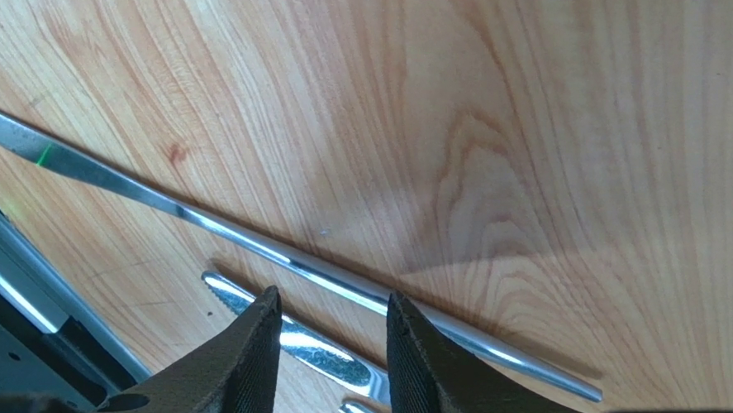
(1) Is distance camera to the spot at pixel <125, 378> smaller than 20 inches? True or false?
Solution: true
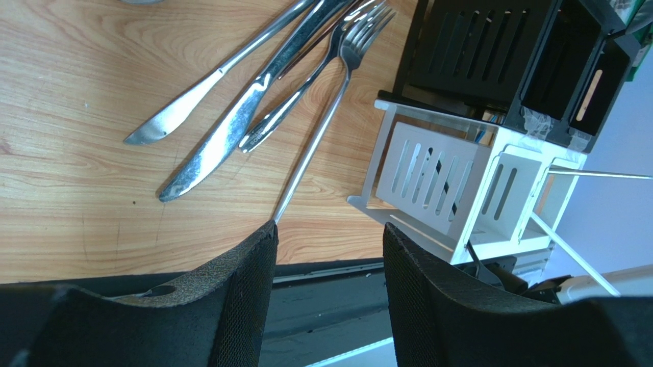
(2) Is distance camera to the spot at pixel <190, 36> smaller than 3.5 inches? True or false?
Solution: false
